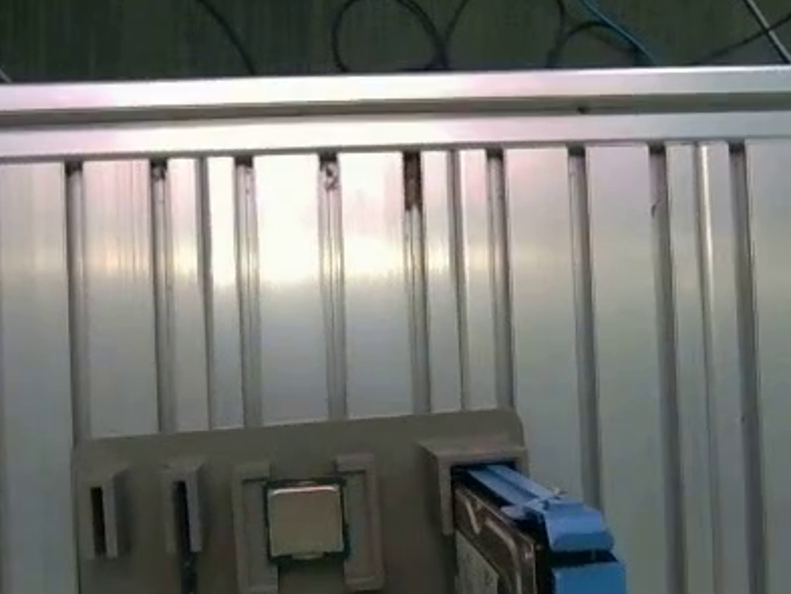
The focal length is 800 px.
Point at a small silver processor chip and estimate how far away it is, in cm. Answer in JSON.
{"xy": [304, 522], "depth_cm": 35.4}
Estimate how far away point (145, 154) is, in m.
0.379
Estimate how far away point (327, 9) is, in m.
1.230
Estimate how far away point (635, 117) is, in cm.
38.5
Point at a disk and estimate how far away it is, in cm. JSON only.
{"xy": [528, 582], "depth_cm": 22.8}
